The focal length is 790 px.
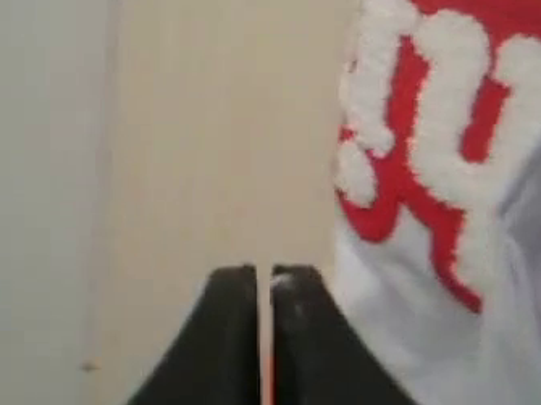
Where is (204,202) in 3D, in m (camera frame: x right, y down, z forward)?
(-0.033, 0.000, 0.403)

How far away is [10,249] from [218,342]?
0.449m

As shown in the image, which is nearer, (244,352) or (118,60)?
(244,352)

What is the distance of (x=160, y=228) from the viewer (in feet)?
1.485

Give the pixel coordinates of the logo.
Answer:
(435, 133)

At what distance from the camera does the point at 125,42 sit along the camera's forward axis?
43.9 cm

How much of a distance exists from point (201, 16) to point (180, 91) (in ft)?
0.154

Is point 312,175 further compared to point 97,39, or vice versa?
point 97,39

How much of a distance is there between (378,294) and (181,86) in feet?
0.524

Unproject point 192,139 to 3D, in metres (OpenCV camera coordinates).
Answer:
(-0.039, -0.032, 0.398)

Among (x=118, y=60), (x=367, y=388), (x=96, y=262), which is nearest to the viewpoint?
(x=367, y=388)

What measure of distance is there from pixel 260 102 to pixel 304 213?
51 millimetres

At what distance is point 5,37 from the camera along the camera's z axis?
0.426m

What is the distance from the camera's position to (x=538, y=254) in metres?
0.235

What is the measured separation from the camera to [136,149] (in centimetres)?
45.7

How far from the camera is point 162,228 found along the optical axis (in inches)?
17.75

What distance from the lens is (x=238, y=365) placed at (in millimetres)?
90

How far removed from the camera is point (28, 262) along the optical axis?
528 millimetres
